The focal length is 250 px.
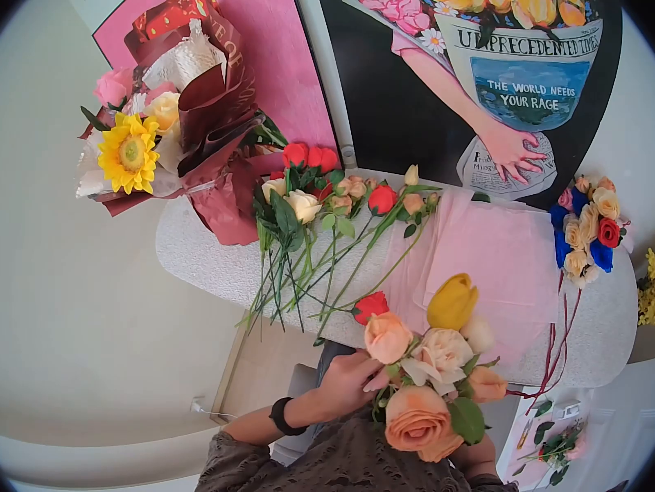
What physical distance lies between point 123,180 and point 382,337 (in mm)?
306

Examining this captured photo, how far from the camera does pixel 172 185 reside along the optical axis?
302mm

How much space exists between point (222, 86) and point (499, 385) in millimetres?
398

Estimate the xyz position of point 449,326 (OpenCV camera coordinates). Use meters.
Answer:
(0.083, 0.054, 0.151)

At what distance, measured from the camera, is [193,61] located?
0.749 feet

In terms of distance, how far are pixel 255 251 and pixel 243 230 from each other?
2.32 inches

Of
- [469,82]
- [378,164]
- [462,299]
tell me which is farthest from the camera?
[378,164]

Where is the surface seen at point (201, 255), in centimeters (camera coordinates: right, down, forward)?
(-30.0, 2.2, 54.9)

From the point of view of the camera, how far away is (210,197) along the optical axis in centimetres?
41.3

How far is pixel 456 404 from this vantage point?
12.7 centimetres

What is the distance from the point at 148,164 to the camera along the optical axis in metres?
0.215

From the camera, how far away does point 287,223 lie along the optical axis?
430 mm

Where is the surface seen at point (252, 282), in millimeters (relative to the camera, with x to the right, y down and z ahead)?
(-150, 73, 488)

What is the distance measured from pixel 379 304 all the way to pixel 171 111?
0.381m

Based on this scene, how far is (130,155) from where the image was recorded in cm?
22.4

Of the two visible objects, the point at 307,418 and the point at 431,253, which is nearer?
the point at 307,418

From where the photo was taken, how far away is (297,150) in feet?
1.547

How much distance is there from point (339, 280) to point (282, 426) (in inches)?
10.61

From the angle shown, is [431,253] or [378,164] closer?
[431,253]

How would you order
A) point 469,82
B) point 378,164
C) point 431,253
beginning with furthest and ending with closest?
point 378,164 → point 431,253 → point 469,82

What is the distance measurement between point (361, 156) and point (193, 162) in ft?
1.168

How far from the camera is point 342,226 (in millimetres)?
451
